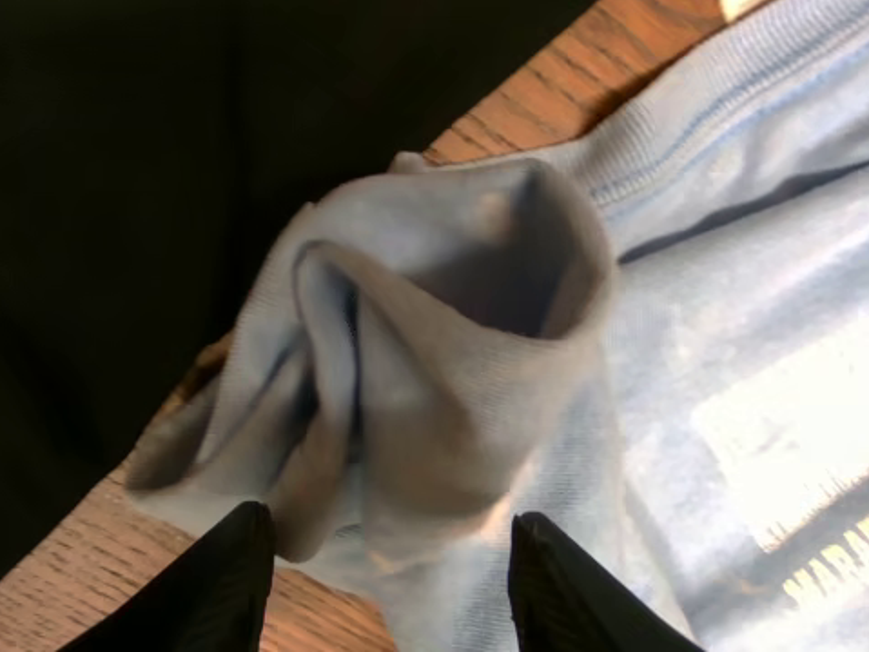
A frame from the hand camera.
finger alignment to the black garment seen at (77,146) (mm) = left by 63, up by 53
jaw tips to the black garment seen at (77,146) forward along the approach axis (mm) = 50
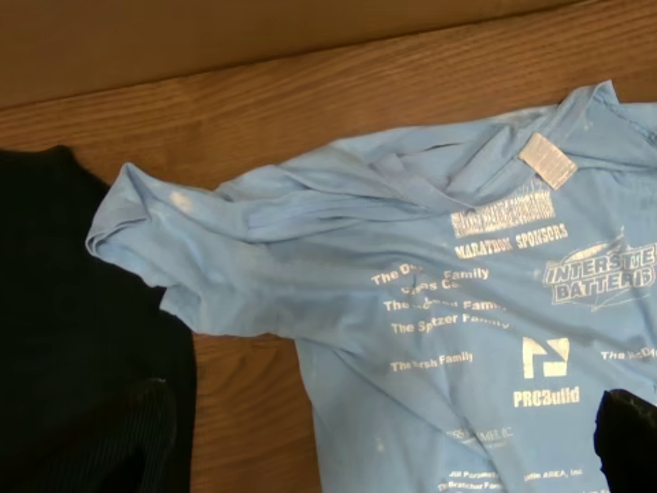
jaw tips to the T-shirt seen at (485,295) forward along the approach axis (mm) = 252
